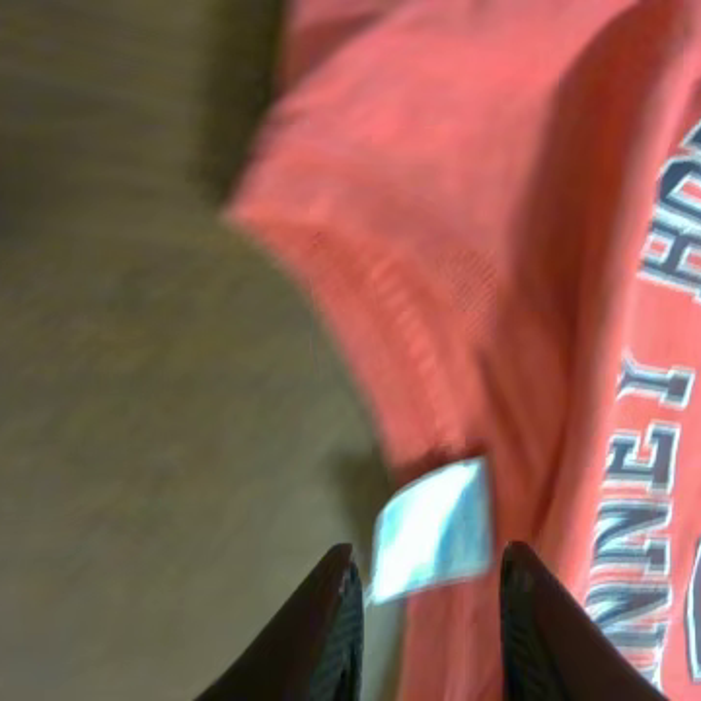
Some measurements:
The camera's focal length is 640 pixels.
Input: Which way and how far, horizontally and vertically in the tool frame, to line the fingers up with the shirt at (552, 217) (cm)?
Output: right 3.3, up 2.8
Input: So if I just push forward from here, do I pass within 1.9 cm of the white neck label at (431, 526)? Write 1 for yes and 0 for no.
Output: 0
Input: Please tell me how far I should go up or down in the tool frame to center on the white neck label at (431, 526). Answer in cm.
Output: down 4.3
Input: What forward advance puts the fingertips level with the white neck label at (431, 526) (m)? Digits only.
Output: 0.060
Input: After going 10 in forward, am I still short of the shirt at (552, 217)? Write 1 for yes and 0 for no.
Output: 0
